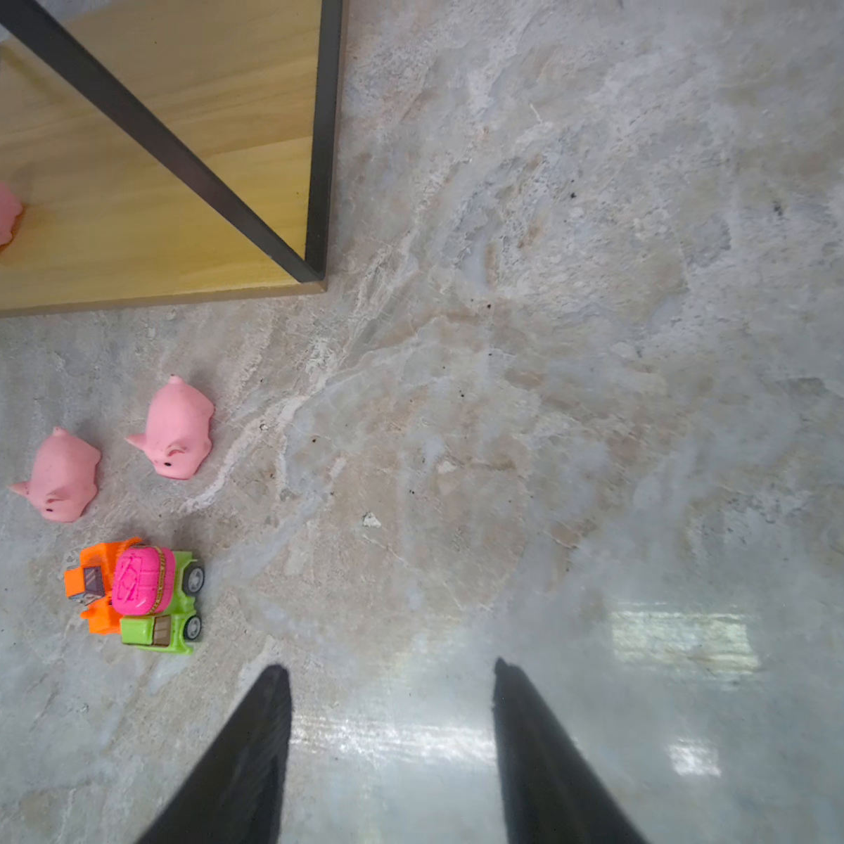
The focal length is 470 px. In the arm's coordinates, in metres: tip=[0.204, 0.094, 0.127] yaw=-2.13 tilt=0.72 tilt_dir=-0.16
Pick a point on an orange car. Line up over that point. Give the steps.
Orange car: pixel (91, 575)
Where the gripper would land: (475, 598)
Gap right in the picture ≈ -0.186 m
Gap up in the picture ≈ 0.007 m
Picture right, in the arm's axes = (cos(yaw), sin(yaw)) = (cos(-2.13), sin(-2.13)) = (-0.531, -0.848)
Picture up, in the arm's axes = (-sin(yaw), cos(yaw)) = (0.848, -0.531)
Move = gap right × picture right + gap up × picture up = -0.186 × (-0.531, -0.848) + 0.007 × (0.848, -0.531) = (0.105, 0.154) m
New position = tip + move = (0.204, 0.094) + (0.105, 0.154) = (0.309, 0.248) m
Distance to move = √(0.105² + 0.154²) = 0.186 m
Already lined up (within 0.02 m)? 0.186 ≥ 0.02, so no
